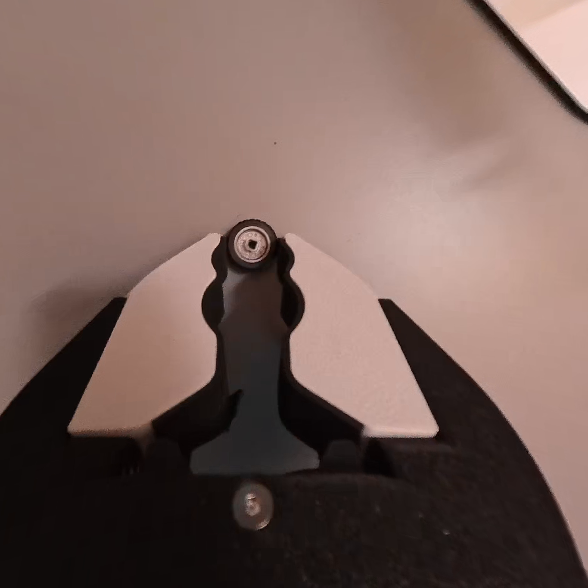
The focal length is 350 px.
Could you tell me how far apart pixel (419, 438) and pixel (134, 419) really are? -> approx. 52 mm
So how far away from us is pixel (345, 25) in this picture? -> approx. 139 mm
Judging by depth only, is pixel (419, 438) nearer to the viewer than pixel (541, 345)? -> yes
what depth is pixel (134, 419) at -> approx. 64 mm
